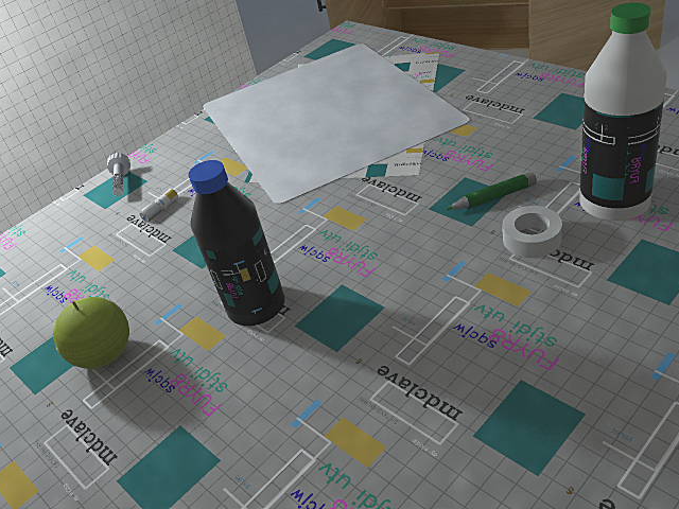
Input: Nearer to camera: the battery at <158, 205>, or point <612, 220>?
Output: point <612, 220>
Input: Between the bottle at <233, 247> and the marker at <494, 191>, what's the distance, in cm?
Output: about 28.4 cm
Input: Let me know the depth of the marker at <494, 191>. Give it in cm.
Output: about 72.2 cm
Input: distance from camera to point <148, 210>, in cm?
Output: about 81.2 cm
